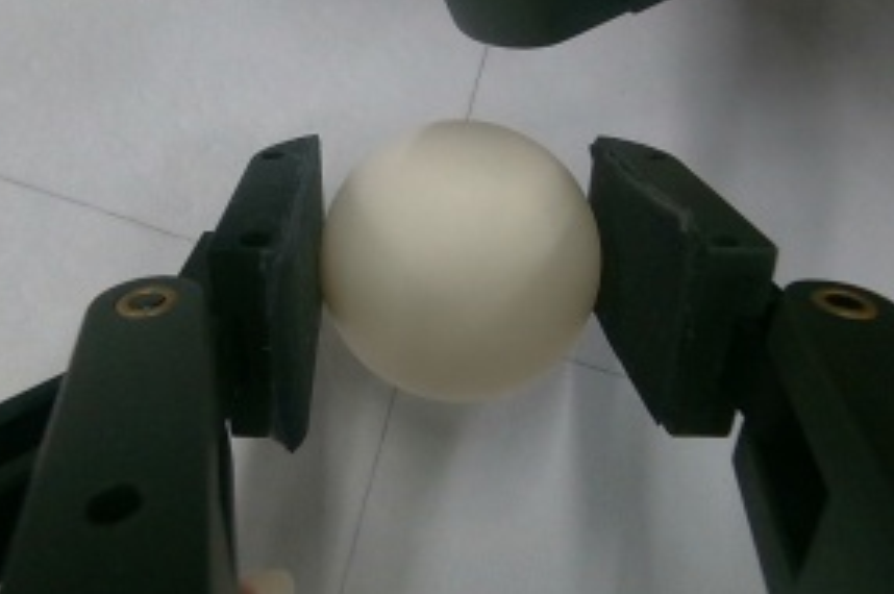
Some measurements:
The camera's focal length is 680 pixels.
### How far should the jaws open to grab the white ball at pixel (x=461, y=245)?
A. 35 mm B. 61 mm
A. 35 mm

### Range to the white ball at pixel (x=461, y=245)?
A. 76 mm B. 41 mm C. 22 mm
A. 76 mm

